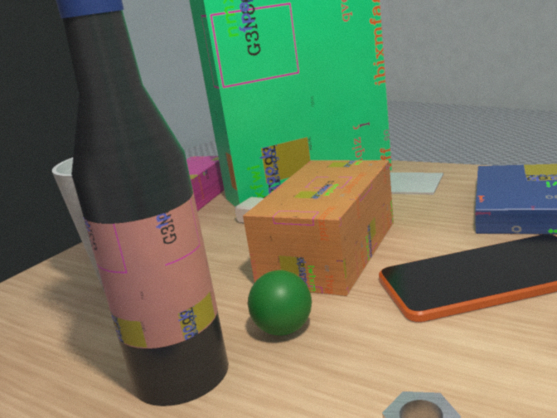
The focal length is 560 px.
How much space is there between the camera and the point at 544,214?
451 mm

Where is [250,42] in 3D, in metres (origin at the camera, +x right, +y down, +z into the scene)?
(-0.027, -0.164, 0.557)

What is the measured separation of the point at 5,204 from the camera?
0.886 m

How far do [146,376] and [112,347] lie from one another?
82 millimetres

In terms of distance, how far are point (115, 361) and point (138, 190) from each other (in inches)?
5.95

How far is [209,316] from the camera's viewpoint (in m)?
0.326

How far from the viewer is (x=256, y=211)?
0.426m

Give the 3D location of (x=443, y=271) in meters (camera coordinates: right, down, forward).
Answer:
(0.121, 0.046, 0.408)

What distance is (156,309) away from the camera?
30.4cm

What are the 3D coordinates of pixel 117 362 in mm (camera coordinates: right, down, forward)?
(-107, 101, 377)

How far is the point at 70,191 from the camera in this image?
1.393 ft

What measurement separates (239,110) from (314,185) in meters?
0.151

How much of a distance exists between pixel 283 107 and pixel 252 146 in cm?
5.2

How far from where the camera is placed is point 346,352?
34.9cm

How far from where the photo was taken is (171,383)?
1.055 ft

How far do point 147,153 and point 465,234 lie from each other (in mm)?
303

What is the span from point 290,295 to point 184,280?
3.08 inches

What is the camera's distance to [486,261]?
413 mm
